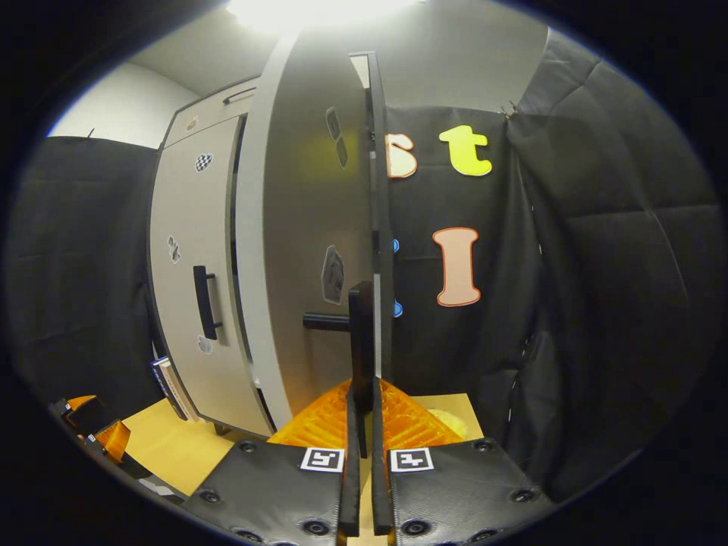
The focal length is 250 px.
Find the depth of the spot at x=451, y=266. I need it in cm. Approx. 80.2cm
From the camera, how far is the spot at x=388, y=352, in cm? Approx. 33.6cm
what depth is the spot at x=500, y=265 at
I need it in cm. Approx. 76.8cm
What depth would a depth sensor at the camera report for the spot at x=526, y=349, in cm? Approx. 71.8cm
